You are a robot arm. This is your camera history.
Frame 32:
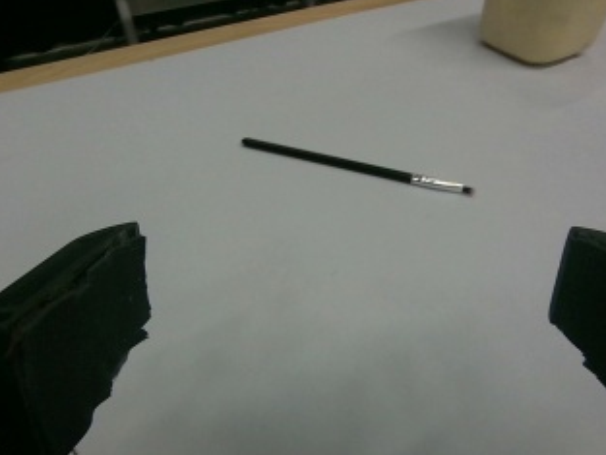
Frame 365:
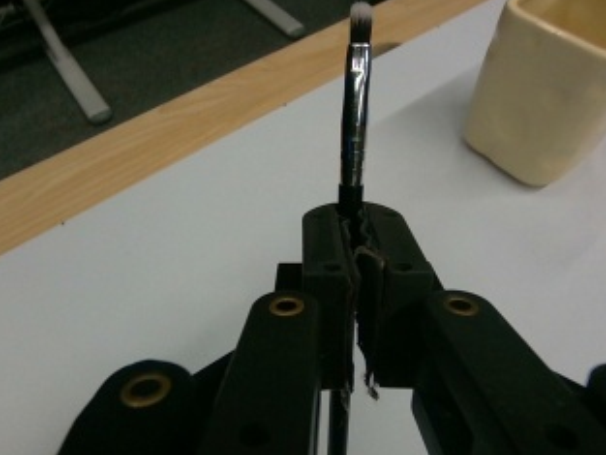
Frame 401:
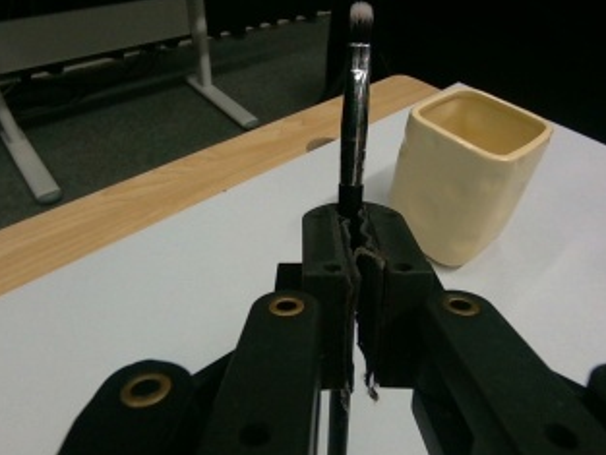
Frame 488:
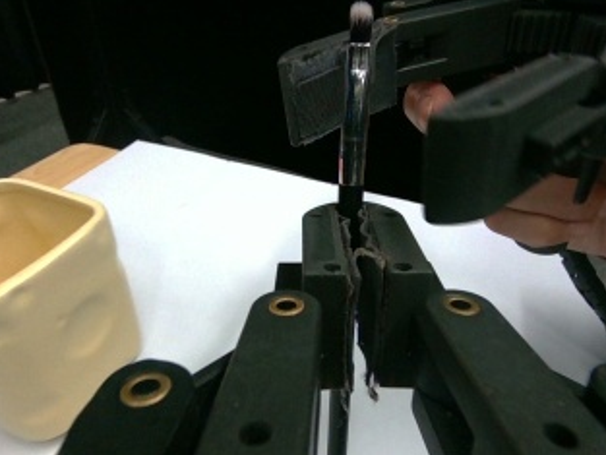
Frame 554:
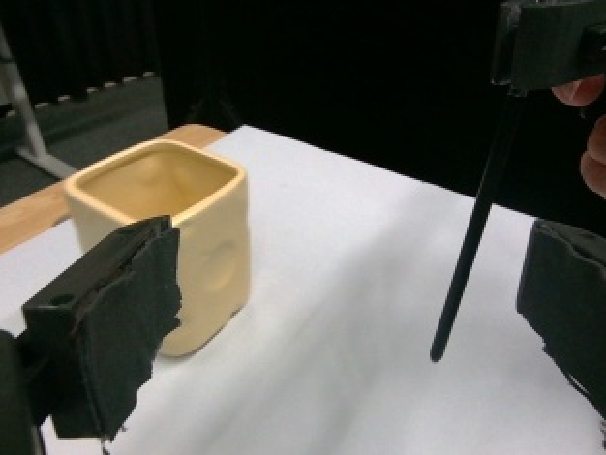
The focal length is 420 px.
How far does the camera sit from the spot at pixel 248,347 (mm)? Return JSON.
{"result_mm": 287}
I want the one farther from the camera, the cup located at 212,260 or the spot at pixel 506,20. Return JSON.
{"result": "cup located at 212,260"}
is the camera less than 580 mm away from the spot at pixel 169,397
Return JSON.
{"result": true}
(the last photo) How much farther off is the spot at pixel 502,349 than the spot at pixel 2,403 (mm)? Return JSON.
{"result_mm": 247}
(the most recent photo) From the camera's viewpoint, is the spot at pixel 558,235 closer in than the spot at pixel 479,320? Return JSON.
{"result": true}
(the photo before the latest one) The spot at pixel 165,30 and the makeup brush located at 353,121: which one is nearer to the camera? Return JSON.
{"result": "makeup brush located at 353,121"}
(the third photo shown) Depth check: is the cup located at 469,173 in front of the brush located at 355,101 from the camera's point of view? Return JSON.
{"result": false}
